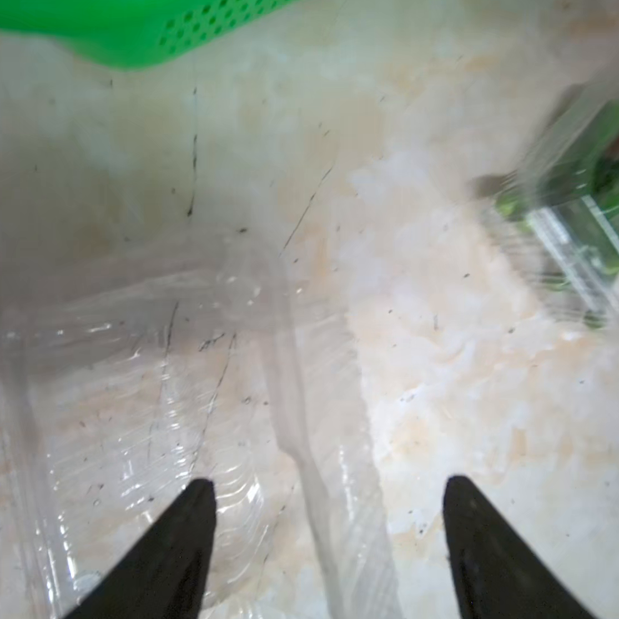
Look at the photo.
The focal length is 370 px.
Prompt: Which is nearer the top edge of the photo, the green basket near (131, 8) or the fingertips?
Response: The green basket near (131, 8).

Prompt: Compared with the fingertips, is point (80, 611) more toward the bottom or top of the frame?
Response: Bottom.

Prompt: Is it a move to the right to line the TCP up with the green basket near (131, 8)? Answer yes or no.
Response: No.

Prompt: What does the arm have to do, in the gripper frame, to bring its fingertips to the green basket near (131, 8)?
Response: 4.7 cm to the left, 10.3 cm up, 4.5 cm forward.

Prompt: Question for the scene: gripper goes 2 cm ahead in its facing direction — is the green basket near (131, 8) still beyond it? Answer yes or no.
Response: Yes.

